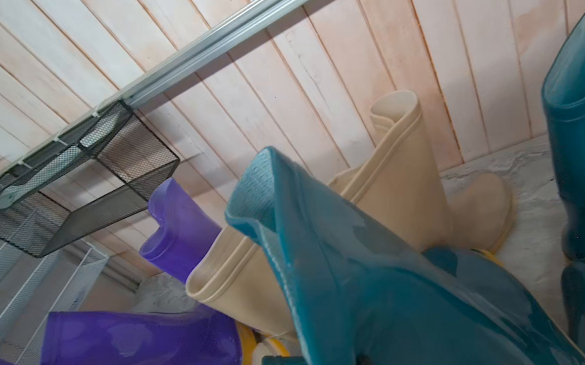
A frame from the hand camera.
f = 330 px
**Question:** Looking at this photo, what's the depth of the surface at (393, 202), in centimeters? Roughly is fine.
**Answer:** 31 centimeters.

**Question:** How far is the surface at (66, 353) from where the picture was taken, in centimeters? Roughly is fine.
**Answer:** 47 centimeters.

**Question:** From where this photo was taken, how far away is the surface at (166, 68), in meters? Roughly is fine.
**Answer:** 0.56 meters.

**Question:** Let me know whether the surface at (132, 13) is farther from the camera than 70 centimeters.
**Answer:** No.

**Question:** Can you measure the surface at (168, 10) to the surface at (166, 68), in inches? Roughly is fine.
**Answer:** 3 inches.

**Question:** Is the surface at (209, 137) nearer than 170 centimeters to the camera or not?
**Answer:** Yes.

